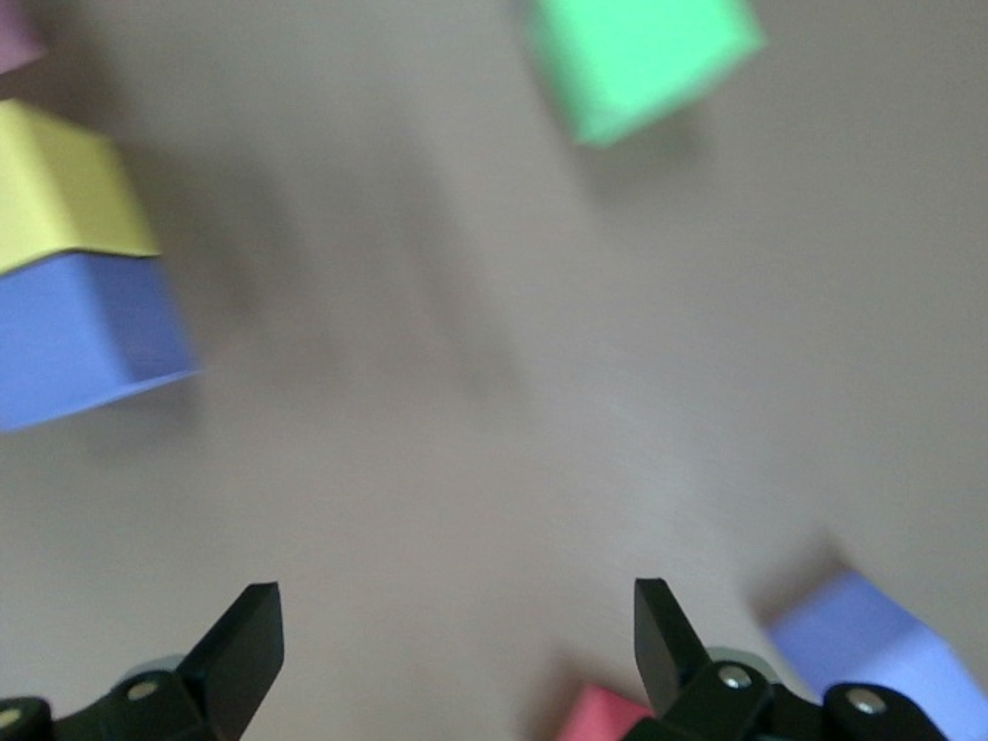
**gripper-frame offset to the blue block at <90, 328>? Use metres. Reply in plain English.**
Shift 0.151 m to the left, 0.069 m up and 0.082 m forward.

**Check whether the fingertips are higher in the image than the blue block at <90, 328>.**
No.

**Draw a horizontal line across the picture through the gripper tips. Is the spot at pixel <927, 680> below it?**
Yes.

